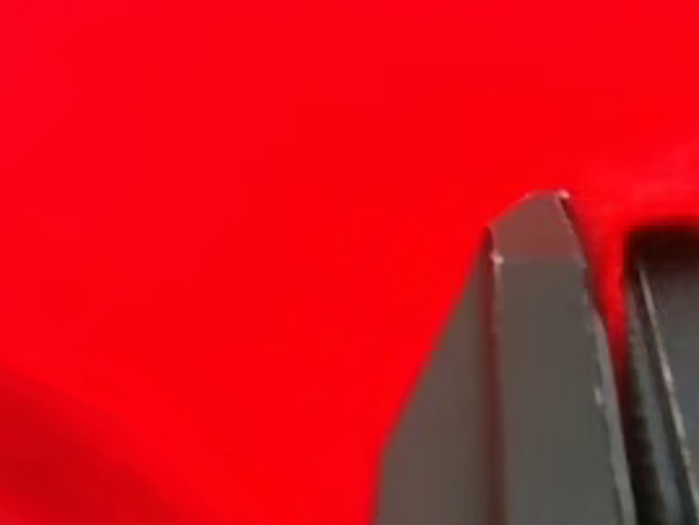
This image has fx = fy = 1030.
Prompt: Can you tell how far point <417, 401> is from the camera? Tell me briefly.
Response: Estimated at 7.1 centimeters.

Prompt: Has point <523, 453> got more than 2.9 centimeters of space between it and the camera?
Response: yep

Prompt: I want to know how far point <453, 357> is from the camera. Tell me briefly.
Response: It's roughly 7.2 centimeters from the lens.

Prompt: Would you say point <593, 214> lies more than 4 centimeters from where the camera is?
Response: yep

